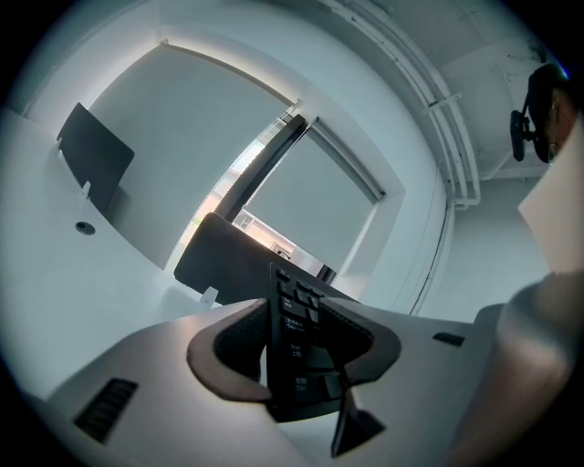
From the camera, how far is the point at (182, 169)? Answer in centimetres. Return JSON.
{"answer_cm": 44.7}
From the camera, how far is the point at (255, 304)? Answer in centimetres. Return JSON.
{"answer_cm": 8.1}
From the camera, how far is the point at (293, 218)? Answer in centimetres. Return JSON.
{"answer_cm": 68.9}
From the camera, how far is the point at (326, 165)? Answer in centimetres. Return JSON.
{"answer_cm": 72.7}
